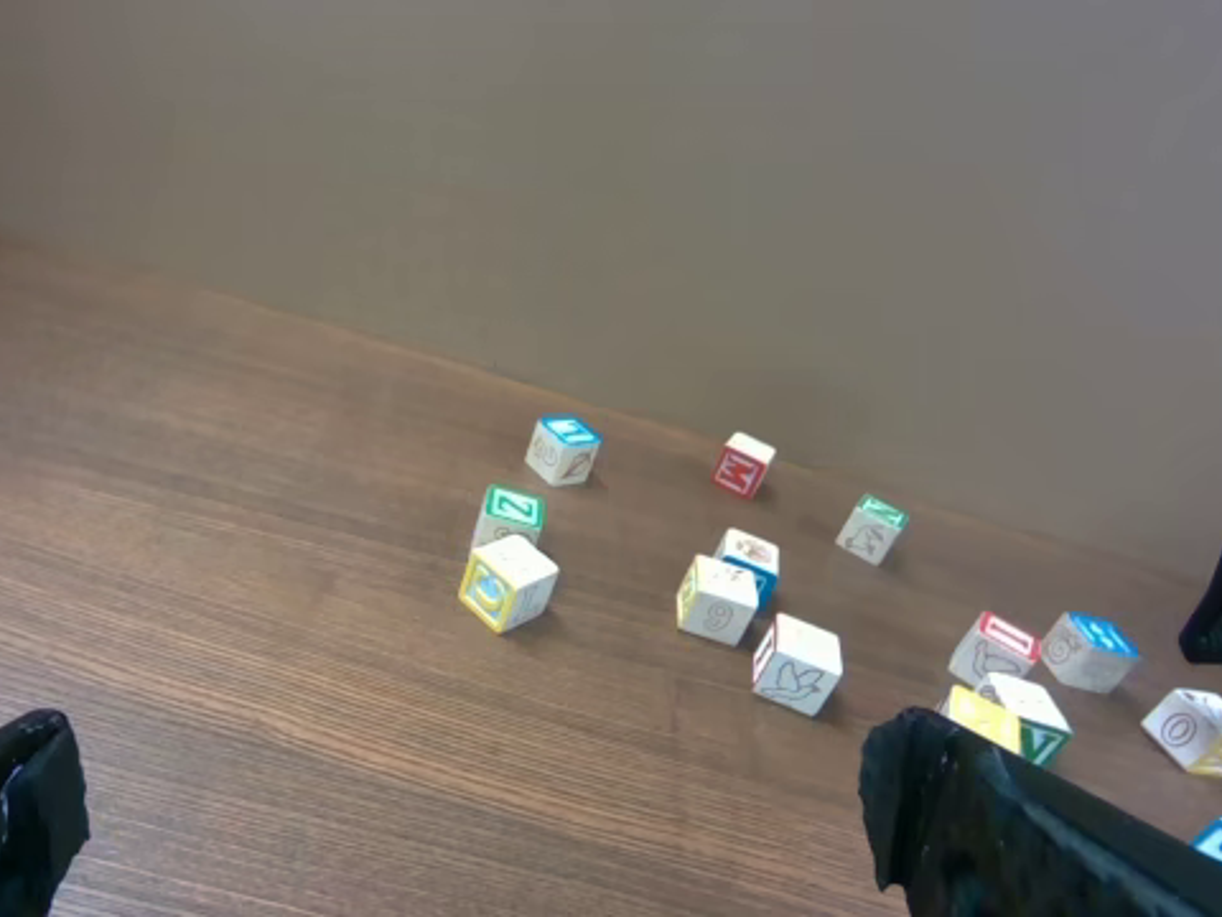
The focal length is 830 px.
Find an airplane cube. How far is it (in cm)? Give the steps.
Pixel: (800, 650)
Edges: (781, 704), (813, 627)
Apparent size = √((813 − 781)² + (704 − 627)²) = 83 px
Actual size ≈ 3.9 cm
Distance from the camera = focal length × actual size / apparent size = 830 × 3.9 / 83 = 39.0 cm
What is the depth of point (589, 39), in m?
0.519
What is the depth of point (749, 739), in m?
0.359
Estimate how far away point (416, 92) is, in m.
0.548
